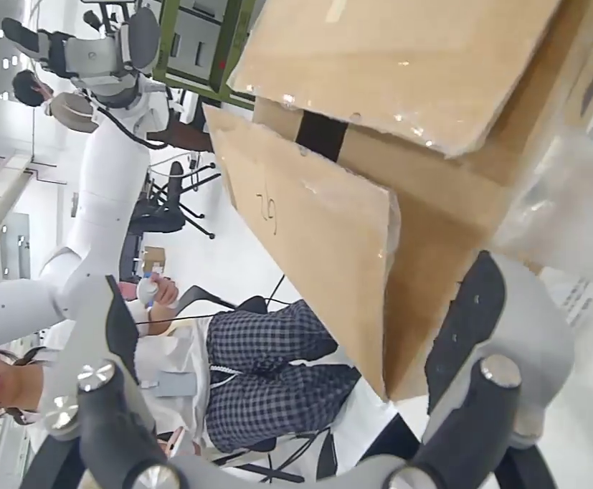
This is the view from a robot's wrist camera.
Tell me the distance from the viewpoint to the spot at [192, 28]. Its depth is about 1.698 m.
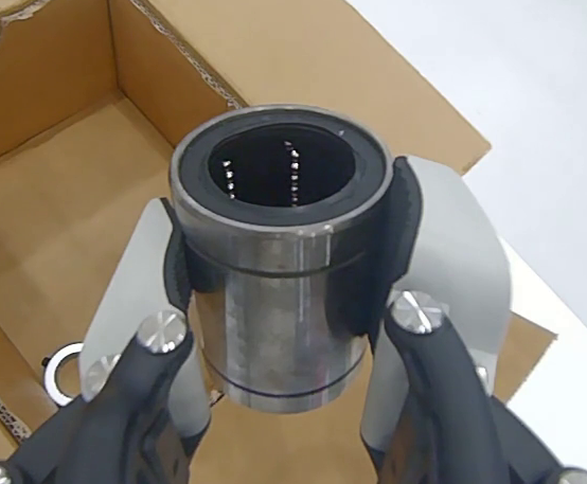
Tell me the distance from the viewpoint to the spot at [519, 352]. Its depth is about 0.253 m.
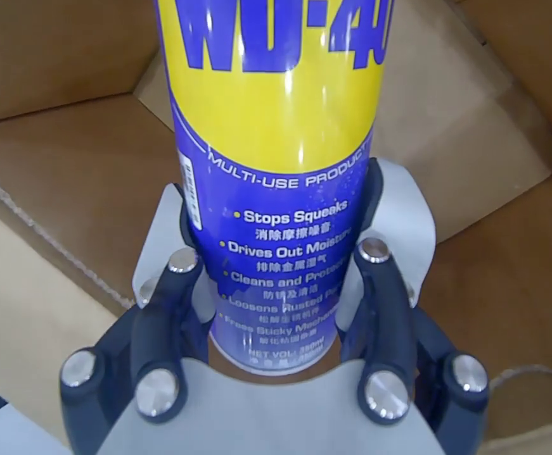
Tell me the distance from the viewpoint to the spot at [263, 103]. Its depth is about 0.065 m.
